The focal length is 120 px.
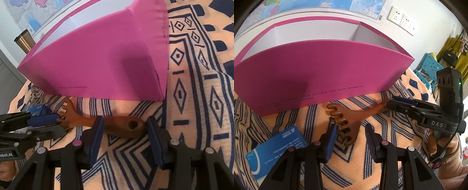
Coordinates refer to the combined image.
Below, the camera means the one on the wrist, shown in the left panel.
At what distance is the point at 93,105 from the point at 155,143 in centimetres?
11.8

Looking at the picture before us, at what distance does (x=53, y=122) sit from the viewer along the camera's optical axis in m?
0.179

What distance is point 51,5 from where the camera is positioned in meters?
0.348

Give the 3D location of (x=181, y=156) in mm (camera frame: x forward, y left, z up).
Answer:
(60, -38, -38)

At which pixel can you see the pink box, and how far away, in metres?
(109, 58), 0.100 metres

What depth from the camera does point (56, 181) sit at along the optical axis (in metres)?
0.124

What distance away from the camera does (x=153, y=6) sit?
100mm

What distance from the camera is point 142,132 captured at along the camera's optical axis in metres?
0.119

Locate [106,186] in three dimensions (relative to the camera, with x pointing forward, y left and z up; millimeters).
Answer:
(101, 13, -95)

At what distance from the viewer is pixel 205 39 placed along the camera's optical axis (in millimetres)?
150

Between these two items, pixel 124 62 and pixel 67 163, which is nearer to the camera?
pixel 67 163

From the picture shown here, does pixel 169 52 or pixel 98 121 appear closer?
pixel 98 121

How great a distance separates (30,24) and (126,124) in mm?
753

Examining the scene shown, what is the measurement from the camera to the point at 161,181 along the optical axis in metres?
0.083

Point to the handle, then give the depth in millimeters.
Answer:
(127, 124), 118 millimeters

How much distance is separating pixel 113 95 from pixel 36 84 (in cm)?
20.0

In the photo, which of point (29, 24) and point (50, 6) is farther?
point (29, 24)

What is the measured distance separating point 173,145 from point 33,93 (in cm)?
35.5

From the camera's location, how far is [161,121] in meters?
0.118
